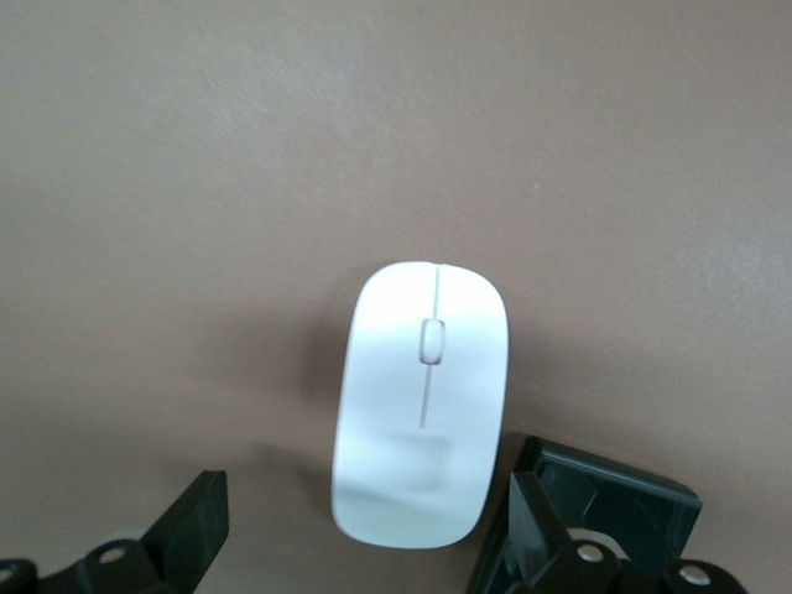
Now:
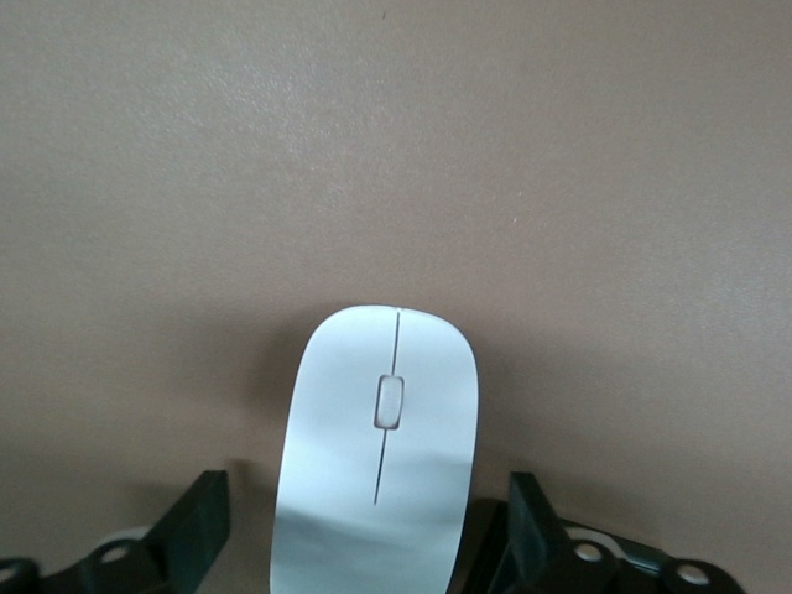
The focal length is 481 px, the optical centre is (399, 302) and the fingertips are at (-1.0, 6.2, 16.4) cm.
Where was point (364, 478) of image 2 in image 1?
[411, 409]
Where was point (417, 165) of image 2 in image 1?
[450, 140]
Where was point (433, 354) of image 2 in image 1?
[469, 302]
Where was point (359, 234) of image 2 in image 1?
[401, 202]
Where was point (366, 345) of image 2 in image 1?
[411, 293]
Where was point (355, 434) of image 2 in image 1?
[403, 372]
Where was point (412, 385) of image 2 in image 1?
[452, 328]
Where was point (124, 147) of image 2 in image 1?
[202, 133]
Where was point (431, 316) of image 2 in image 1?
[465, 270]
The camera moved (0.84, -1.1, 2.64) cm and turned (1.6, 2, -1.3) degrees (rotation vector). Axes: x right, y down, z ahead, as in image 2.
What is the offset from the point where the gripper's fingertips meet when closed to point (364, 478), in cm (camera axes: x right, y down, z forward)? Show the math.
Match in image 1: (411, 409)
Lens distortion: small
Corrected for the turn = (411, 409) rotated by (-1.6, -2, 1.3) degrees = (392, 423)
Disparity in y = 423 − 478 = -55 px
Pixels from centre = 423 − 302 = 121 px
Depth = (focal length × move down − pixels from centre × move ahead) ÷ disparity = (481 × (-1.1) − 121 × 2.64) ÷ (-55) = (-529.1 − 319.44) ÷ (-55) = -848.54 ÷ (-55) = 15.4 cm
Right of the camera = (x − centre x) × depth ÷ focal length = (364 − 399) × 15.4 ÷ 481 = -1.1 cm
Down from the camera = (y − centre y) × depth ÷ focal length = (478 − 302) × 15.4 ÷ 481 = 5.6 cm
From the fingertips = (right, down, depth) − fingertips = (-1.1, 5.6, 15.4) − (-1.0, 6.2, 16.4) = (-0.1, -0.6, -1.0) cm
Is that point where the fingertips would close? yes
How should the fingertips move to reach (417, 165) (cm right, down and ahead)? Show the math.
Match in image 1: (450, 140)
Lens distortion: small
Corrected for the turn = (450, 140) rotated by (-1.6, -2, 1.3) degrees = (436, 156)
Disparity in x = 436 − 417 = 19 px
Pixels from centre = 436 − 399 = 37 px
Depth = (focal length × move right − pixels from centre × move ahead) ÷ disparity = (481 × 0.84 − 37 × 2.64) ÷ 19 = (404.04 − 97.68) ÷ 19 = 306.36 ÷ 19 = 16.1 cm
Right of the camera = (x − centre x) × depth ÷ focal length = (417 − 399) × 16.1 ÷ 481 = 0.6 cm
Down from the camera = (y − centre y) × depth ÷ focal length = (165 − 302) × 16.1 ÷ 481 = -4.6 cm
From the fingertips = (right, down, depth) − fingertips = (0.6, -4.6, 16.1) − (-1.0, 6.2, 16.4) = (1.6, -10.8, -0.3) cm
Is that point where the fingertips would close? no
